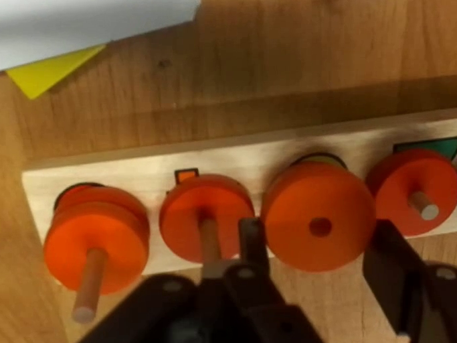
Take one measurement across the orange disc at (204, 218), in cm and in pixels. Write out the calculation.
Actual size: about 3.6 cm
Edge pixels: (187, 260), (222, 176)
Size in pixels = sqrt((222 - 187)^2 + (260 - 176)^2) = 91 px
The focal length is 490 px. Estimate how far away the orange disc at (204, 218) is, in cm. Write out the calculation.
Depth = focal length * actual size / size in pixels = 490 * 3.6 / 91 = 19.4 cm
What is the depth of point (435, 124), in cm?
18.4
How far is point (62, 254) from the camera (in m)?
0.171
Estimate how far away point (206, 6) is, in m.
0.170
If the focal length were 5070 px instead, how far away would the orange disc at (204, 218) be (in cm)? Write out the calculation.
Depth = focal length * actual size / size in pixels = 5070 * 3.6 / 91 = 200.6 cm
